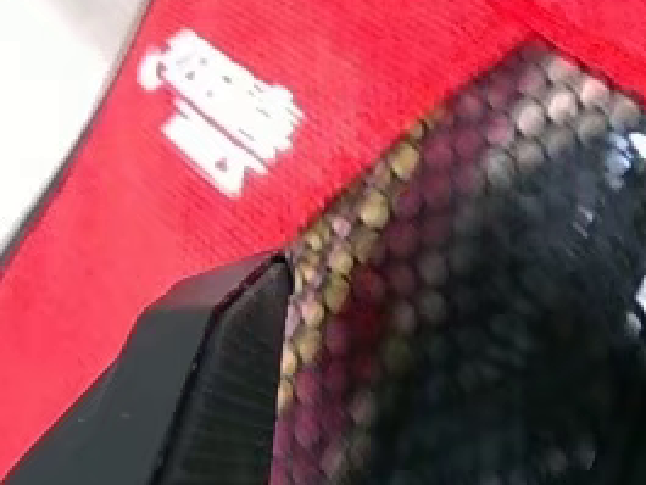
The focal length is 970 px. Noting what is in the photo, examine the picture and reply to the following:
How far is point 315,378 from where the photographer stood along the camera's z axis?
0.114 meters

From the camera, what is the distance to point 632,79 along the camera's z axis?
3.69 inches

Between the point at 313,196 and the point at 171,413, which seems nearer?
the point at 171,413

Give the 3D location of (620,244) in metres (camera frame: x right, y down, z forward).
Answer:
(0.029, 0.000, 0.090)

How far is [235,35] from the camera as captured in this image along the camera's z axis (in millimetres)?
146

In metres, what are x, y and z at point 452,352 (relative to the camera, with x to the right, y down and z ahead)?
(0.014, 0.012, 0.103)

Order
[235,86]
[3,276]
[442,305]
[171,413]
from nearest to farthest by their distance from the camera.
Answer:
[171,413], [442,305], [235,86], [3,276]

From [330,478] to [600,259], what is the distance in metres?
0.039

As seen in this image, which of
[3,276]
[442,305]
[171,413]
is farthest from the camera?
[3,276]

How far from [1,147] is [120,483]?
15.6 cm

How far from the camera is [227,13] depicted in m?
0.149

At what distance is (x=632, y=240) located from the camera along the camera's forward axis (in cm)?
8.9

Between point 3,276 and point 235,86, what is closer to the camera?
point 235,86

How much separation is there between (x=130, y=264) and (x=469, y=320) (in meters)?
0.071

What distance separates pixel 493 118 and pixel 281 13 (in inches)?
1.78

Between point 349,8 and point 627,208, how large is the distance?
53mm

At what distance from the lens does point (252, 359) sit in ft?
0.283

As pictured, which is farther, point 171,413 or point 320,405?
point 320,405

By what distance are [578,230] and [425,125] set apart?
26 mm

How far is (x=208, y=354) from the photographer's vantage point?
0.250ft

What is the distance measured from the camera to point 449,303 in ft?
0.342

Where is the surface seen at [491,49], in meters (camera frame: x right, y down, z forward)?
(0.019, -0.022, 0.109)

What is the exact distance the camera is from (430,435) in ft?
0.334
